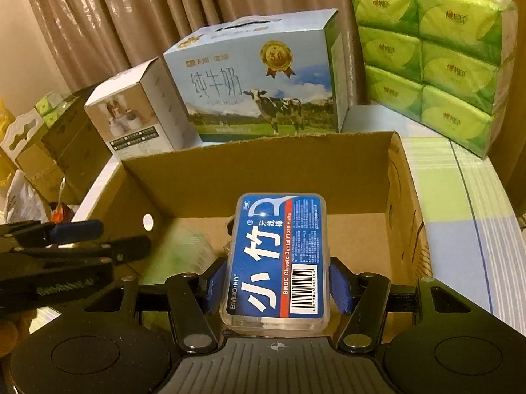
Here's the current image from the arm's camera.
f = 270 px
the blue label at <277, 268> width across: 4.2 centimetres
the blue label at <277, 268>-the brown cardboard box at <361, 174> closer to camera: the blue label
